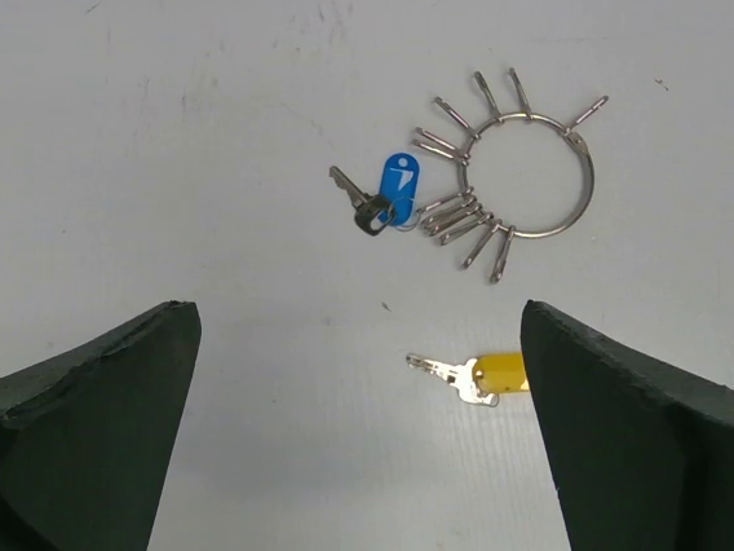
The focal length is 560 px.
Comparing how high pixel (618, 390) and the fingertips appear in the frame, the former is lower.
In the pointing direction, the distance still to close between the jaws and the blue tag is 18.8 cm.
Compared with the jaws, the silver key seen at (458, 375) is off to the right.
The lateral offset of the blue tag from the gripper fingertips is 2.6 cm right.
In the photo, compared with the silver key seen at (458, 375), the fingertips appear higher.
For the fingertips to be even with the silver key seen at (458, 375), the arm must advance 7.1 cm.
